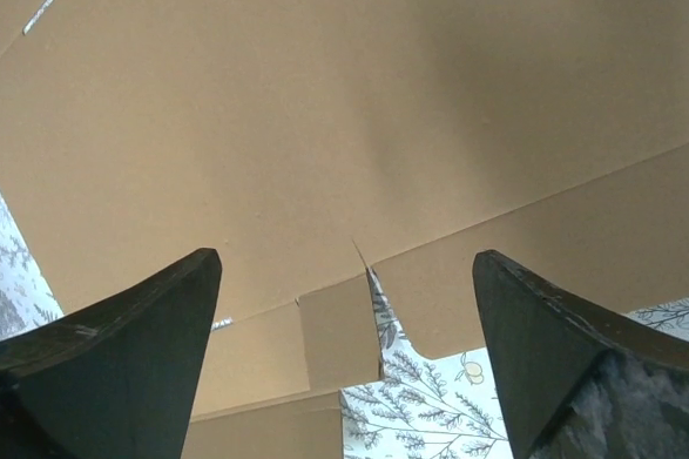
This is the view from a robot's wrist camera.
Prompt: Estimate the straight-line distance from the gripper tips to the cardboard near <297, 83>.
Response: Roughly 152 mm.

